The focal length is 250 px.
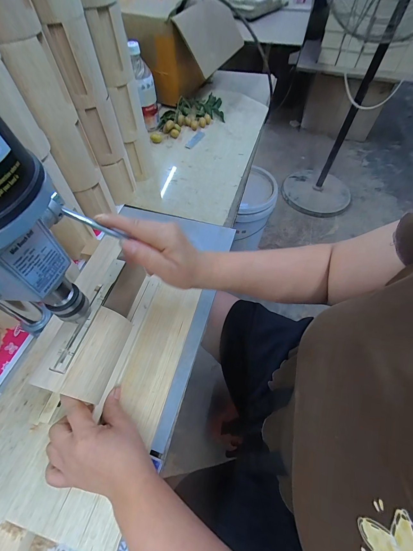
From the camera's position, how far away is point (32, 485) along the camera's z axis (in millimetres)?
278

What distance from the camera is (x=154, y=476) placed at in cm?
25.1

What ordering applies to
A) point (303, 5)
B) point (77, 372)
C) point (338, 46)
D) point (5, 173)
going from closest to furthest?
point (5, 173), point (77, 372), point (303, 5), point (338, 46)

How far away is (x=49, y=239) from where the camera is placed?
0.191 m

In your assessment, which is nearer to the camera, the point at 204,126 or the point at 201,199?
the point at 201,199

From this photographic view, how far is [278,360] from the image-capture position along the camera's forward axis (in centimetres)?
43.8

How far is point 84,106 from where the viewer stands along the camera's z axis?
15.64 inches

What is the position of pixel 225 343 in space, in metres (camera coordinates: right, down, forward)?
(0.038, 0.138, 0.510)

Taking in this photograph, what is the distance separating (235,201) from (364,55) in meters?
1.851

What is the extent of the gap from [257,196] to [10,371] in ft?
3.482

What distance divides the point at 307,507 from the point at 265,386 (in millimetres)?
219

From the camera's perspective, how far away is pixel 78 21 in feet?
1.104

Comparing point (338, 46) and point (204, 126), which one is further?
point (338, 46)

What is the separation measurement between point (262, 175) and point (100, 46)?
0.827 metres

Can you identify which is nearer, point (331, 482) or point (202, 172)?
point (331, 482)

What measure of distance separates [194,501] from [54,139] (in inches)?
24.30

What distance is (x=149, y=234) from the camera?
9.87 inches

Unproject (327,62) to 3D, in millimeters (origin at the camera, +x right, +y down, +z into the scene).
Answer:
(784, -1385, 1623)

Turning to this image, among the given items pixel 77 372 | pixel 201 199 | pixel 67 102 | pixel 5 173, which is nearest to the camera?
pixel 5 173

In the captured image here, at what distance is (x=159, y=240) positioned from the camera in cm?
25.3

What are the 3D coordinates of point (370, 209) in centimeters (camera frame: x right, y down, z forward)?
(106.3, -43.0, 162.4)

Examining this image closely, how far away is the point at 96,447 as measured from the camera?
9.79 inches

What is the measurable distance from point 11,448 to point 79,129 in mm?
452
